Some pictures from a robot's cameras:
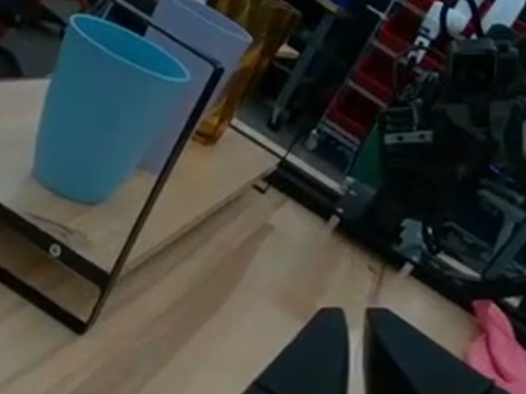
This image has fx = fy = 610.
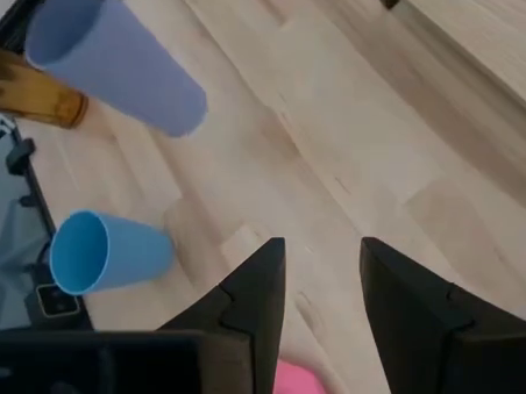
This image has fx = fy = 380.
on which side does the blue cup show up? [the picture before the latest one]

left

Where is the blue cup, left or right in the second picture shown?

left

